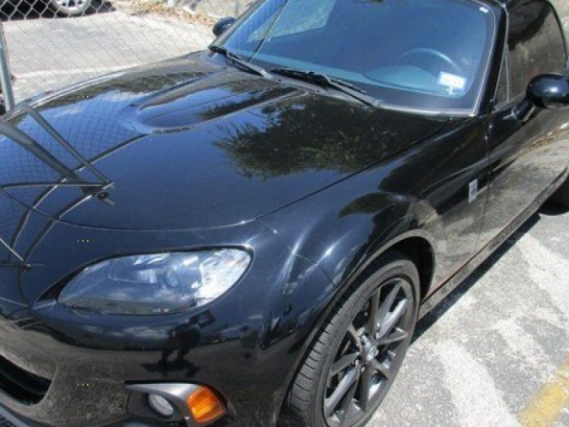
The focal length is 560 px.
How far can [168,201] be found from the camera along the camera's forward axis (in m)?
1.73

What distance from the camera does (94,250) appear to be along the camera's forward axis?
159 cm

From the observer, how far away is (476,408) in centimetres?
231

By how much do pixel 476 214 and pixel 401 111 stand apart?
21.8 inches

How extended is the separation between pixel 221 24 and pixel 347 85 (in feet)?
4.69

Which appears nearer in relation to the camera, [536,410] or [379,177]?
[379,177]

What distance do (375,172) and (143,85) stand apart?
3.99ft

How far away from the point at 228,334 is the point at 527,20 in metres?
2.39

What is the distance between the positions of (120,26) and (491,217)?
628cm

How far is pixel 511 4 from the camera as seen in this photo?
2762mm

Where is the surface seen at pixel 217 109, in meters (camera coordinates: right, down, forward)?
(-0.28, -0.43, 2.27)

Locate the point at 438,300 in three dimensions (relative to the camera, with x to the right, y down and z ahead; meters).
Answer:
(0.68, 0.38, 2.47)

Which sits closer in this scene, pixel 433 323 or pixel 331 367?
pixel 331 367

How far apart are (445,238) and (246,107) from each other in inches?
38.1

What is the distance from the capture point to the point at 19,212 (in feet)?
5.68

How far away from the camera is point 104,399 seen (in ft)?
5.06

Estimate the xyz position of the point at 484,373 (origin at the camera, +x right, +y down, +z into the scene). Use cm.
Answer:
(88, 70, 250)

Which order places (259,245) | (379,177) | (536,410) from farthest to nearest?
1. (536,410)
2. (379,177)
3. (259,245)

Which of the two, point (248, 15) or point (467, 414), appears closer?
point (467, 414)

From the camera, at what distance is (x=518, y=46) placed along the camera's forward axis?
277cm

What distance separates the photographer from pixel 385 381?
7.23 ft

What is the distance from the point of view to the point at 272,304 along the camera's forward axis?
1.55 meters

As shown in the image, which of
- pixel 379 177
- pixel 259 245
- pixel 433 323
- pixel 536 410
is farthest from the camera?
pixel 433 323
